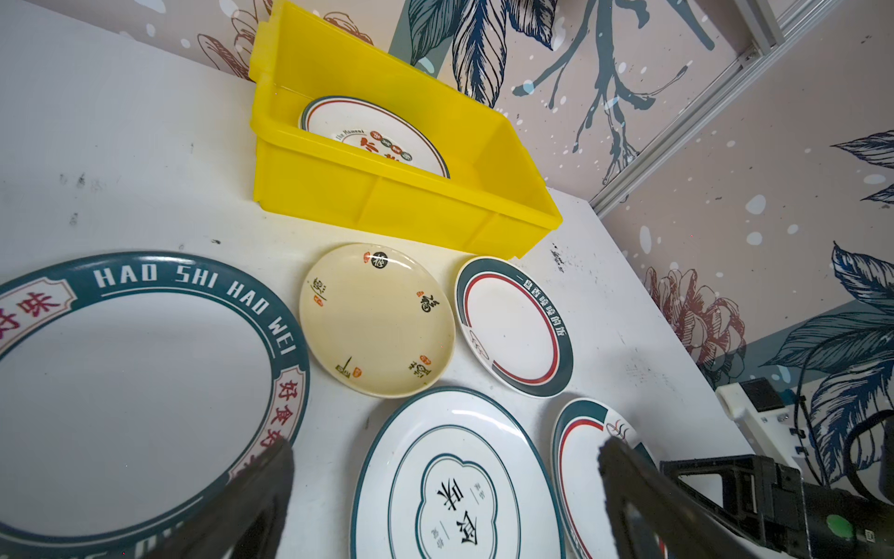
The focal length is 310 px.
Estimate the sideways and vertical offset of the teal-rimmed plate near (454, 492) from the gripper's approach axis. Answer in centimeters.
Right: 0.9 cm / down: 16.9 cm

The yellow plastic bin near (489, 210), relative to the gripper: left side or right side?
Right

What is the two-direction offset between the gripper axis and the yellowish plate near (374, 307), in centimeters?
Left: 6.7 cm / down: 8.0 cm

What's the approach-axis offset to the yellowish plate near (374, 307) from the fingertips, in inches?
Approximately 8.0 in

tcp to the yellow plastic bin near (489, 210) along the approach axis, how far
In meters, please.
Approximately 0.300 m

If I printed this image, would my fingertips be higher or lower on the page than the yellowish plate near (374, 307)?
Lower

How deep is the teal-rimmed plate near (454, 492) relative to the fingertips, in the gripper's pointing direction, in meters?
Approximately 0.088 m

